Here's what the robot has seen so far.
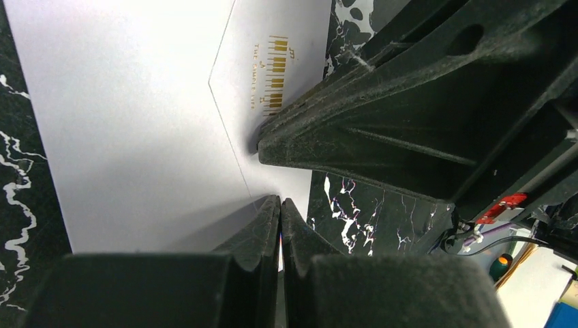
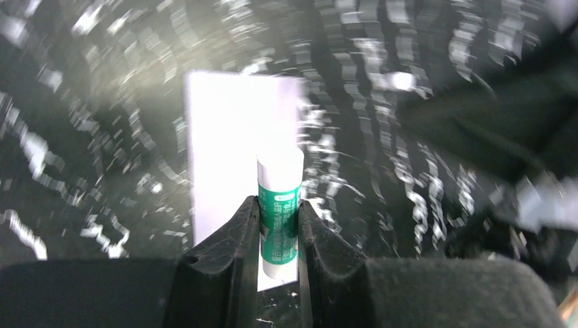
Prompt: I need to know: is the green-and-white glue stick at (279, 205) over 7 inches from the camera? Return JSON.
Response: {"value": false}

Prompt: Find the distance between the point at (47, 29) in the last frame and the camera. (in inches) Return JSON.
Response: {"value_in": 7.8}

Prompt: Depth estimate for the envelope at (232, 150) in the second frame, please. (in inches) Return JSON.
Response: {"value_in": 10.8}

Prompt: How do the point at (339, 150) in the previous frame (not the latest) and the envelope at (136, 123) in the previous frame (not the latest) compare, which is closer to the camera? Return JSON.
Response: {"value": "envelope at (136, 123) in the previous frame (not the latest)"}

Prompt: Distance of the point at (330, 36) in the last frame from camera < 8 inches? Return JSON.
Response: {"value": false}

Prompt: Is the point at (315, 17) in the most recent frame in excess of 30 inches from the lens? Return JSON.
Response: {"value": false}

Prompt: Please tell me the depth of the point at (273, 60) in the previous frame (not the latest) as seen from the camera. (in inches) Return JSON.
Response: {"value_in": 4.8}

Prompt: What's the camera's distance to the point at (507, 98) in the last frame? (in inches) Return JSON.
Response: {"value_in": 6.4}

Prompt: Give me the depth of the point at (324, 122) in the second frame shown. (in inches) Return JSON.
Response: {"value_in": 12.6}

